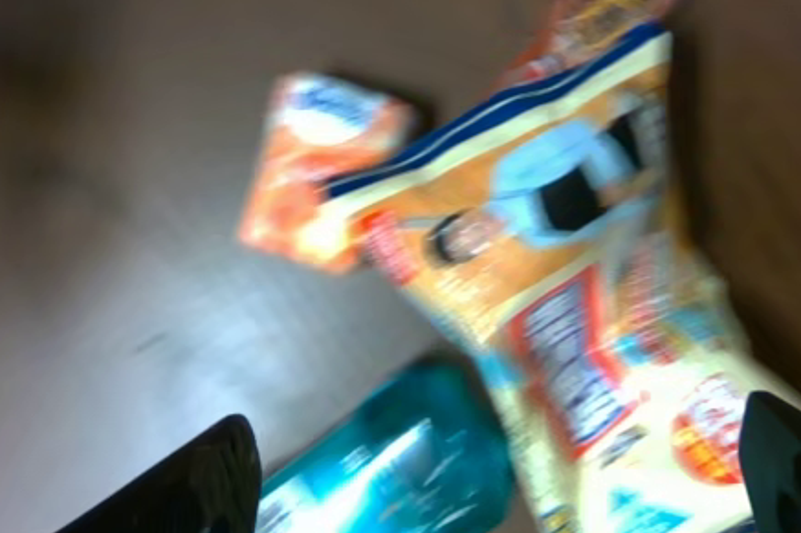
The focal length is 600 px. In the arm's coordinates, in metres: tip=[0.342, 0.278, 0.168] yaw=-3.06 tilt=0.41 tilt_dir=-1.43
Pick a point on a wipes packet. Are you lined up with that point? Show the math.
Wipes packet: at (512, 217)
Spot straight below the gripper: (494, 328)
Gap right in the picture ≈ 0.005 m
Gap up in the picture ≈ 0.041 m
Picture right, in the arm's axes = (cos(yaw), sin(yaw)) = (cos(-3.06), sin(-3.06)) = (-0.997, -0.082)
Picture up, in the arm's axes = (-sin(yaw), cos(yaw)) = (0.082, -0.997)
Move = gap right × picture right + gap up × picture up = 0.005 × (-0.997, -0.082) + 0.041 × (0.082, -0.997) = (-0.002, -0.041) m
Goal = tip + move = (0.342, 0.278) + (-0.002, -0.041) = (0.340, 0.237) m
Distance to move = √((-0.002)² + (-0.041)²) = 0.041 m
Lined up (within 0.02 m)? 0.041 ≥ 0.02, so no
